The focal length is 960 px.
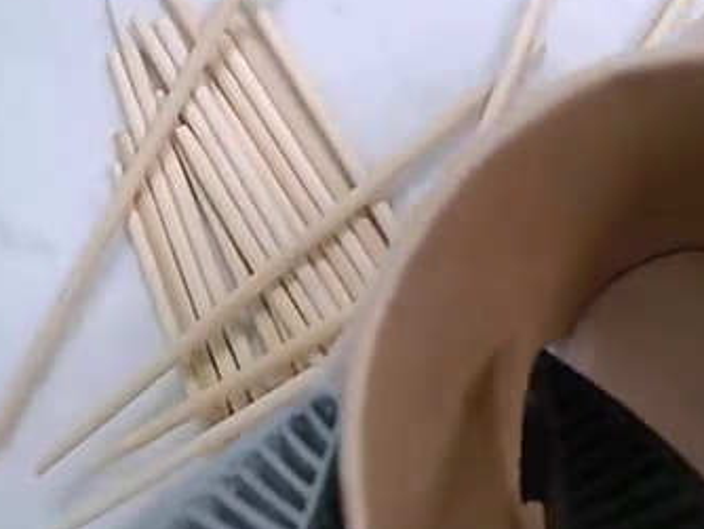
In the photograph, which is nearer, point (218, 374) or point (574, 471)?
point (574, 471)

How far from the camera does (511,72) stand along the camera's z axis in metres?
0.228

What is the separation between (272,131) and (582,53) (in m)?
0.079

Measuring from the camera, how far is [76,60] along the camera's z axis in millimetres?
249

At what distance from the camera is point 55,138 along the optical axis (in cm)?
25.4

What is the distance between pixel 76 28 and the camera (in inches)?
9.73

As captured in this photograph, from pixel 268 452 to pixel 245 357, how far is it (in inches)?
5.53

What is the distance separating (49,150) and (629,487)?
19.4 centimetres

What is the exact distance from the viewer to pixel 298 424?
12.1cm

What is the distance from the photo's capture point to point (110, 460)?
26.7 cm

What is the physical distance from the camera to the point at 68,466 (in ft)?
0.885

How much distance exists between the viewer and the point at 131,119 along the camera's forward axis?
0.249 meters

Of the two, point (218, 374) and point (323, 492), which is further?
point (218, 374)

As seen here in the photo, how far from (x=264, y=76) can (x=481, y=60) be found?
0.055 meters

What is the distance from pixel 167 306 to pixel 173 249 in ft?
0.050

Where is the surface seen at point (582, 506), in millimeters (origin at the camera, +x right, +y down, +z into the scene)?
(25, 26, 102)

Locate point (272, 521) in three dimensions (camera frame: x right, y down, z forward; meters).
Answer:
(-0.008, 0.027, 0.105)

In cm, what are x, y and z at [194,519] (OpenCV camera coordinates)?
(-1.6, 2.7, 10.5)

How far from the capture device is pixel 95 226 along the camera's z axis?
257mm

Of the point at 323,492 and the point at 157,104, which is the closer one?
the point at 323,492
